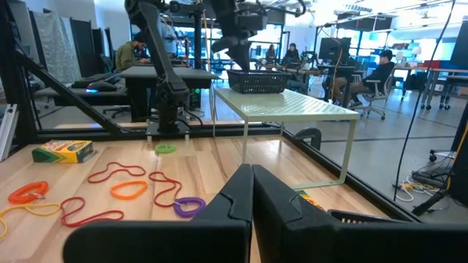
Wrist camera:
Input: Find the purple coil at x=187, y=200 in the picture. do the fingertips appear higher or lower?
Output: The fingertips are higher in the picture.
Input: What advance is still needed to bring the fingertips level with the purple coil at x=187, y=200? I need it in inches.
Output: About 9.9 in, forward only.
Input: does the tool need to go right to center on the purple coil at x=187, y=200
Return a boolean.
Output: false
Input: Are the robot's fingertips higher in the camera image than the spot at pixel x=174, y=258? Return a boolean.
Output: True.
